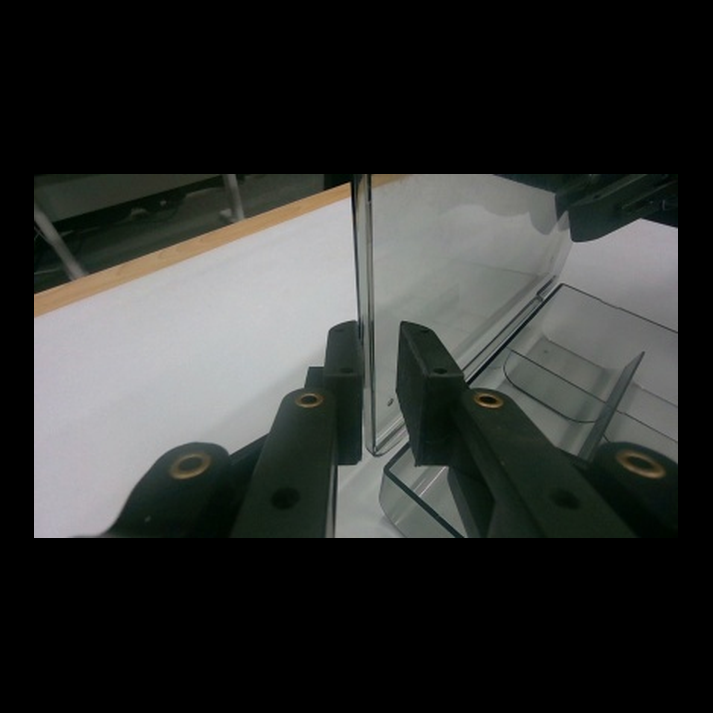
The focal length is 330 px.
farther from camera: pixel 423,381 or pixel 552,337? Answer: Pixel 552,337.
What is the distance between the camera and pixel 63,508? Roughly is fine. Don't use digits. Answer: Fifteen centimetres.
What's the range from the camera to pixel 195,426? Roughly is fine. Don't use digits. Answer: Nineteen centimetres.
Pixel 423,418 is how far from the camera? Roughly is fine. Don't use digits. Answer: Eight centimetres.
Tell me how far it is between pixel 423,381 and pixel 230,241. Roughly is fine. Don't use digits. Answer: Thirty-four centimetres.
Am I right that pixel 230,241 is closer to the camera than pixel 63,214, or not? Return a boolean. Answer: True
